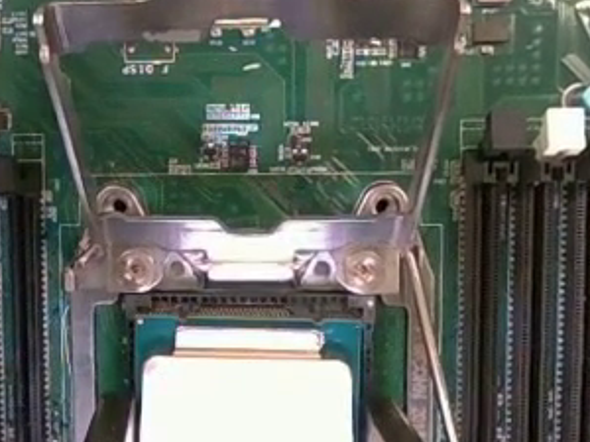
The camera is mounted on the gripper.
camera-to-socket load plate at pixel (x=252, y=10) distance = 0.108 metres
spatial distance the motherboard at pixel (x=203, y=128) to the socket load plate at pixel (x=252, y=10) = 0.057 metres
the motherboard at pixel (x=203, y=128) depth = 0.163 metres
